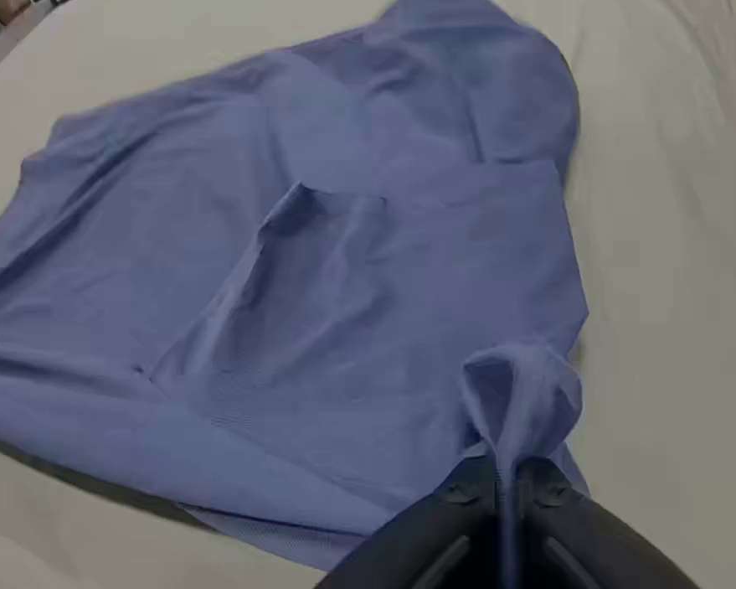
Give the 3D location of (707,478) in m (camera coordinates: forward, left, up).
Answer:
(0.171, -0.151, -0.091)

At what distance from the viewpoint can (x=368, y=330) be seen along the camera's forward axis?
0.216 metres

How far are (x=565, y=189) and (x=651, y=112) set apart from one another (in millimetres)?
112

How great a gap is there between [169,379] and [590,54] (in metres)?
0.415

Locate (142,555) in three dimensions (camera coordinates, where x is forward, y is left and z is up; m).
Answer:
(0.237, 0.139, -0.147)

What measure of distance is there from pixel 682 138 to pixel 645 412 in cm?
21.2

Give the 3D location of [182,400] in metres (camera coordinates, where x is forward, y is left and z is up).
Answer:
(0.266, 0.110, -0.060)

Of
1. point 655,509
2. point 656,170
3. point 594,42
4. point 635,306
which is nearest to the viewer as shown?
point 655,509

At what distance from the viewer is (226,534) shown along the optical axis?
227 millimetres

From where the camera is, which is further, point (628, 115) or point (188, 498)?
point (628, 115)

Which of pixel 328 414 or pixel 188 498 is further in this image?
pixel 188 498

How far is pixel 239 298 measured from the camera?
11.13 inches

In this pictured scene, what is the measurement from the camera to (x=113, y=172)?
44.1cm

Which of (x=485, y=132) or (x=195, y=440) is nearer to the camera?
(x=195, y=440)

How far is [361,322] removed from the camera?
21.9 centimetres

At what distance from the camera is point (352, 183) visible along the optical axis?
0.315 m

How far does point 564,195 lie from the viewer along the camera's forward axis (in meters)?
0.279

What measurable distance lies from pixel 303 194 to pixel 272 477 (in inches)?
6.91

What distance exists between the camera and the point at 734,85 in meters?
0.293

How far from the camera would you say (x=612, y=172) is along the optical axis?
0.914ft

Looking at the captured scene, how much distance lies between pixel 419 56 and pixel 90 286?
0.318 m

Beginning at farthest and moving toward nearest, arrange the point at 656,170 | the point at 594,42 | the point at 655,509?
1. the point at 594,42
2. the point at 656,170
3. the point at 655,509

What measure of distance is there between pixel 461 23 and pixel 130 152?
0.351 m
